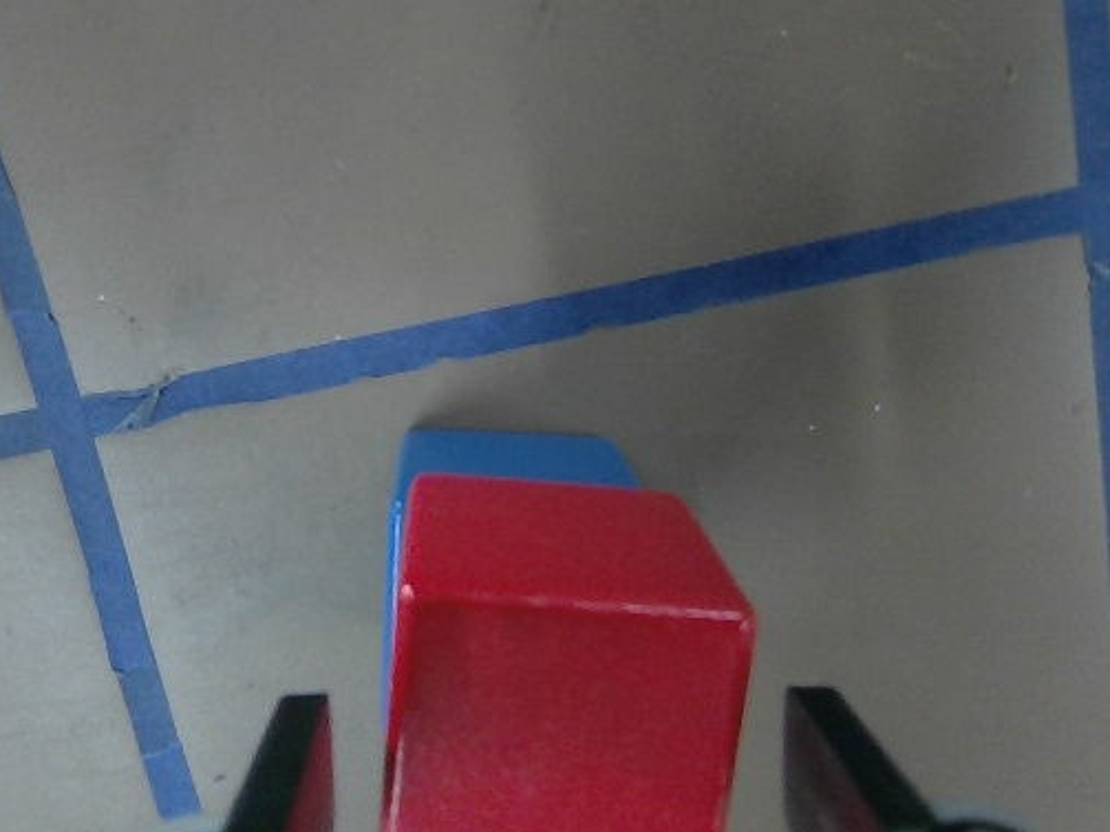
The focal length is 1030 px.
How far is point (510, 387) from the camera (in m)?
0.231
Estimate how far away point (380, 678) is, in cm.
24.5
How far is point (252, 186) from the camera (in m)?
0.221
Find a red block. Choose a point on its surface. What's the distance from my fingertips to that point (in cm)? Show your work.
Where the fingertips would meet: pixel (554, 735), depth ~ 16.0 cm
Red block: pixel (570, 674), depth ~ 14.1 cm
Forward = object depth - fingertip depth = 14.1 - 16.0 = -1.9 cm
Right of the fingertips ~ 0.1 cm
Down from the fingertips ~ -1.5 cm
Straight-line distance = sqrt(forward**2 + right**2 + down**2) = sqrt((-1.9)**2 + 0.1**2 + (-1.5)**2) = 2.4 cm
